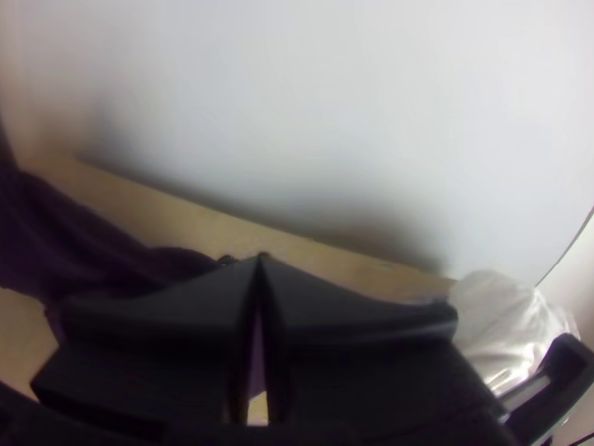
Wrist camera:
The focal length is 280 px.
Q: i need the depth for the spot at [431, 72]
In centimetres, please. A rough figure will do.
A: Approximately 38 centimetres.
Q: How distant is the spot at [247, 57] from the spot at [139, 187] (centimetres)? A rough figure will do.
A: Best guess: 36 centimetres.
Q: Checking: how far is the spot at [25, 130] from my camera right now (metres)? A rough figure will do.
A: Roughly 0.73 metres.
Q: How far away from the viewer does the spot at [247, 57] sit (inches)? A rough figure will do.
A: It's roughly 17 inches from the lens.
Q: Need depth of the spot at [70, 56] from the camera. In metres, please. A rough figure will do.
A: Somewhere near 0.48 metres.
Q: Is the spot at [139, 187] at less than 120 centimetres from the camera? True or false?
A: true
